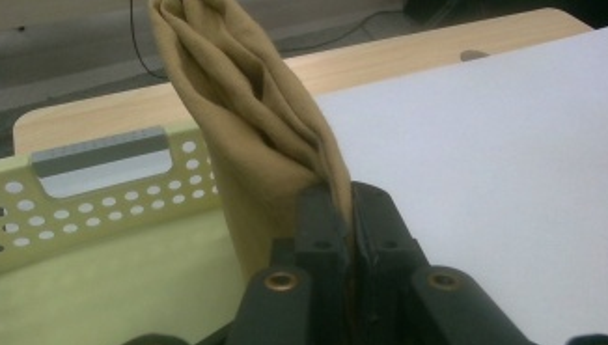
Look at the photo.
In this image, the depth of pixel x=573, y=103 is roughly 46.8 centimeters.
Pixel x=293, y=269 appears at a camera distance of 7.4 centimeters.
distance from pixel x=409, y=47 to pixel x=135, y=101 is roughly 35.4 centimeters
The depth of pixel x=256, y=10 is 180.3 centimeters.
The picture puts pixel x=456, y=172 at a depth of 37.5 centimeters.
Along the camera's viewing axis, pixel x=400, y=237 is 8.3 centimeters out.
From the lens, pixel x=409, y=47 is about 55.1 centimeters away.
